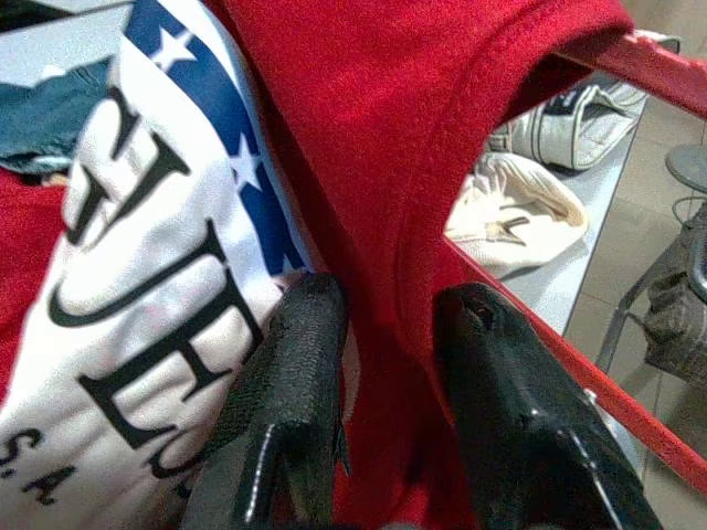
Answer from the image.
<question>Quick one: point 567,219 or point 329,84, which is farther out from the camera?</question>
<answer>Point 567,219.</answer>
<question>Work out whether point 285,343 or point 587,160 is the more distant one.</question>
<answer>Point 587,160.</answer>
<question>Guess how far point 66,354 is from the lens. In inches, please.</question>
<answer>About 3.0 inches.</answer>
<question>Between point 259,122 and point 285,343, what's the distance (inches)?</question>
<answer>About 1.9 inches.</answer>
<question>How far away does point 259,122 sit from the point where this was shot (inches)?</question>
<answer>About 3.7 inches.</answer>
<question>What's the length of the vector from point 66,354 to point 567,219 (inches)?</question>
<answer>About 12.6 inches.</answer>
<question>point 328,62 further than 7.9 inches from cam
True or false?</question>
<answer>False.</answer>
